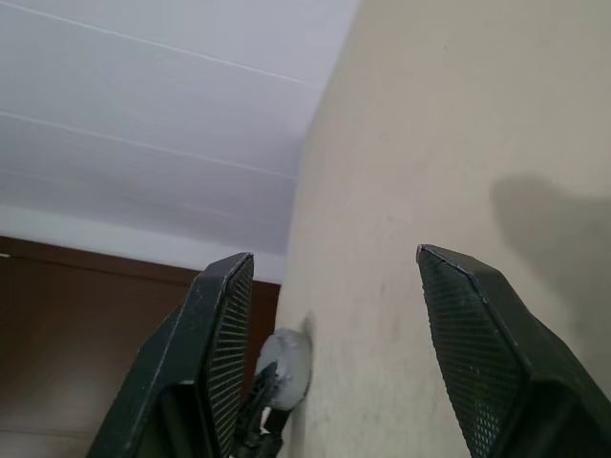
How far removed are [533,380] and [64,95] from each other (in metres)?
1.041

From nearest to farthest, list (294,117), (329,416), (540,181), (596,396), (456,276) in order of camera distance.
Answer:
(596,396), (456,276), (540,181), (329,416), (294,117)

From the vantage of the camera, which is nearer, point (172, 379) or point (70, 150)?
point (172, 379)

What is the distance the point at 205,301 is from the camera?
0.239 feet

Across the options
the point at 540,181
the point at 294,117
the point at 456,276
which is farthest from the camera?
the point at 294,117

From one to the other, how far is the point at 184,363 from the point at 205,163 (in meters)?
0.921

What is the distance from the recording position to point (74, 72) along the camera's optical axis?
2.712 feet

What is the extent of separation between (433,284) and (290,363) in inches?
14.29

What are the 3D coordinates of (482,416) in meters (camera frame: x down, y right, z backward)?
(0.035, 0.035, -0.070)

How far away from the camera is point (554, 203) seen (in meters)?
0.125

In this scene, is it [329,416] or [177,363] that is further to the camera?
[329,416]

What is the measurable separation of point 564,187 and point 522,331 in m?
0.083

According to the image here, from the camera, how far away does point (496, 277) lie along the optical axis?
0.250ft

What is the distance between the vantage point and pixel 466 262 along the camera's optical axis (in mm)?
83

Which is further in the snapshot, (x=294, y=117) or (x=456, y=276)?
(x=294, y=117)

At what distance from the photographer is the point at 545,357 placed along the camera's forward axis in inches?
2.38

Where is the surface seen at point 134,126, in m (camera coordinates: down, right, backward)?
(-0.244, -0.393, -0.885)

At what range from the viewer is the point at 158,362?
6.3 centimetres

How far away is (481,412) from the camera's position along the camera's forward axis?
0.230 ft

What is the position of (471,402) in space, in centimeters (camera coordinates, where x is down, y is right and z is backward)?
(3.5, 3.4, -7.4)

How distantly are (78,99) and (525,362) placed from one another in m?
1.020

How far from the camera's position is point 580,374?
60 mm

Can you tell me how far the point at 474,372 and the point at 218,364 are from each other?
0.050 meters
